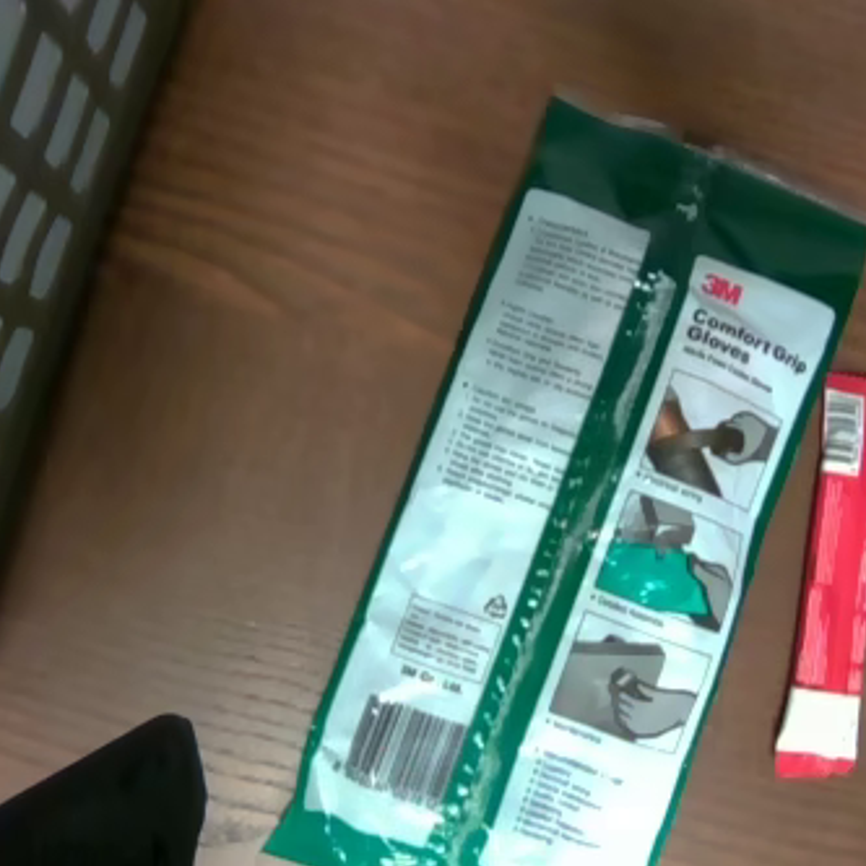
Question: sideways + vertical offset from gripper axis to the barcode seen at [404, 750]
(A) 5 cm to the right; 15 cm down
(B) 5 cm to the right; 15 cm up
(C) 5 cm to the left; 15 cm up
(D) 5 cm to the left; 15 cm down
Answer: D

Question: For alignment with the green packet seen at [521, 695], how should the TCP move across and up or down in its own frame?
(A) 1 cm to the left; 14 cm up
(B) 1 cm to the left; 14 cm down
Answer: B

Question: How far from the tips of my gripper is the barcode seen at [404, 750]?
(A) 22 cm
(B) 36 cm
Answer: A

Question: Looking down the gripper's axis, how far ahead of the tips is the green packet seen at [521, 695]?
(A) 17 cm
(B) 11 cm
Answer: A

